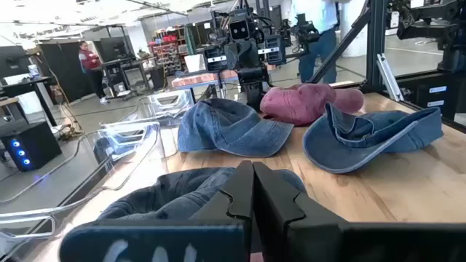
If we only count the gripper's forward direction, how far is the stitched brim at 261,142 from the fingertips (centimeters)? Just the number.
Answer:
35.6
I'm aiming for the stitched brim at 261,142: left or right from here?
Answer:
right
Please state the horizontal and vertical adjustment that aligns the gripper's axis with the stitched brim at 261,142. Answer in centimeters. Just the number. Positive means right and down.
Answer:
(4.3, 12.9)
